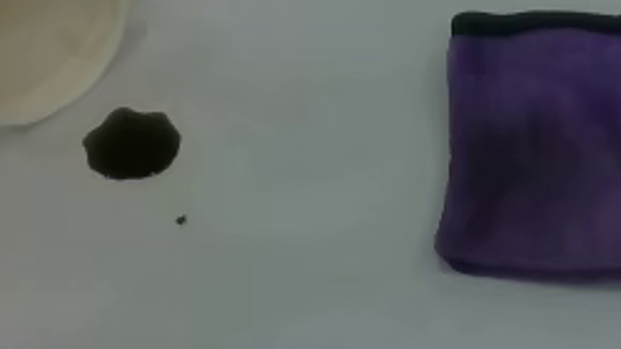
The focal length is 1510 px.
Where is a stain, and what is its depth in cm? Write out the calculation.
Location: (130, 145)
Edges: (102, 176), (163, 115)
Size in pixels = sqrt((163 - 102)^2 + (176 - 115)^2) = 86 px
Actual size ≈ 3.6 cm
Distance from the camera = focal length * actual size / size in pixels = 1510 * 3.6 / 86 = 63.2 cm
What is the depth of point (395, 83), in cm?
61.4
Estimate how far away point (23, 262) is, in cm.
58.4
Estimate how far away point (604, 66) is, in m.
0.602
